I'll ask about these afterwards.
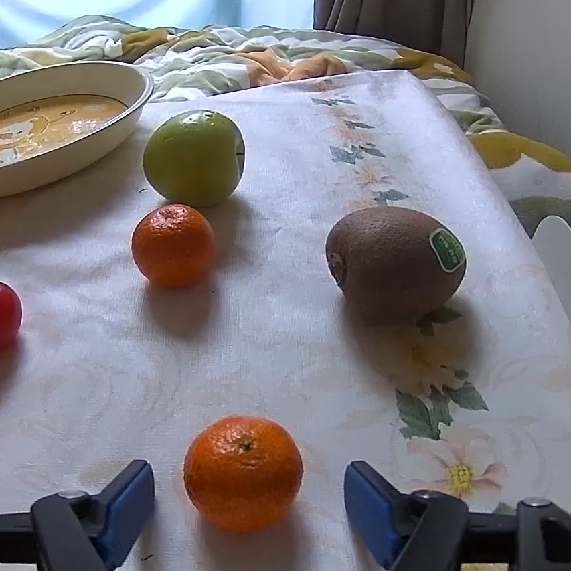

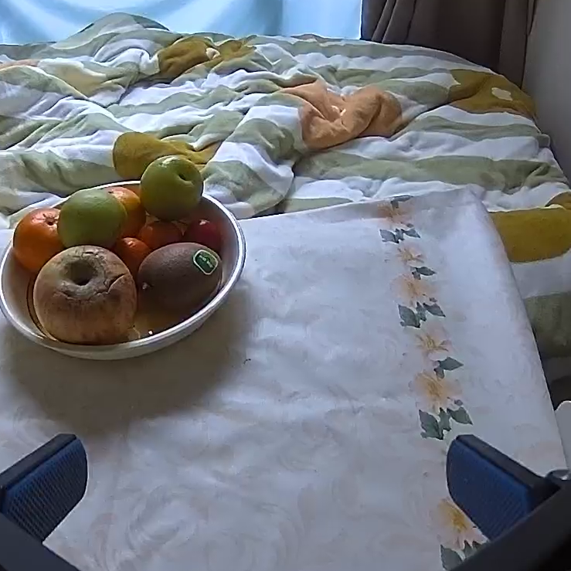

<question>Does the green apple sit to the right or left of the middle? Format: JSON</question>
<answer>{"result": "left"}</answer>
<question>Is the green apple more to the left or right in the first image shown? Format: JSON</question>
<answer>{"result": "left"}</answer>
